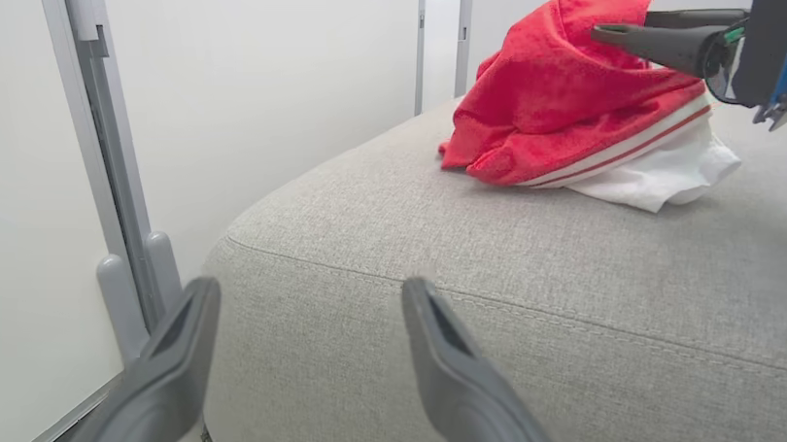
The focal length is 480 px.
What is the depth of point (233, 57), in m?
0.737
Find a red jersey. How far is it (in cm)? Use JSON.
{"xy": [561, 87], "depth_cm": 32.2}
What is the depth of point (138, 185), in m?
0.625
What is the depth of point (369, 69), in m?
1.166
